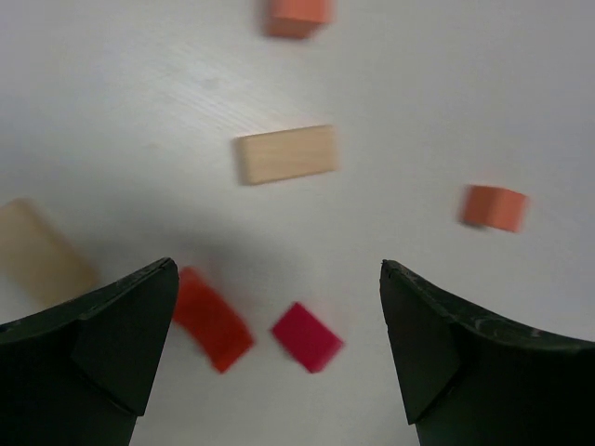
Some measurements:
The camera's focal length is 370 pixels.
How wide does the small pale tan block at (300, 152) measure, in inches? 1.1 inches.
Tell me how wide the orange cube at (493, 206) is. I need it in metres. 0.029 metres.
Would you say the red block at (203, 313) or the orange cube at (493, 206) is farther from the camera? The orange cube.
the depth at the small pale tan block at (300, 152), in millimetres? 232 millimetres.
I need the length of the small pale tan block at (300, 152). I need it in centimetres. 6.3 centimetres.
